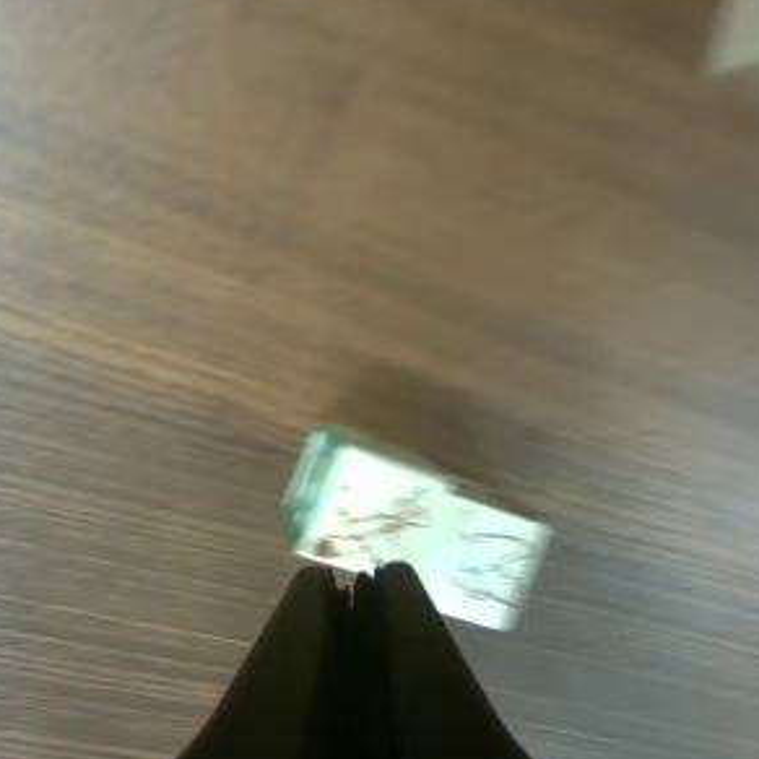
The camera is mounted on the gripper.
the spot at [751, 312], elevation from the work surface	0.000 meters
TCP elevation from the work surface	0.132 meters
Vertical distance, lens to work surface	0.221 meters
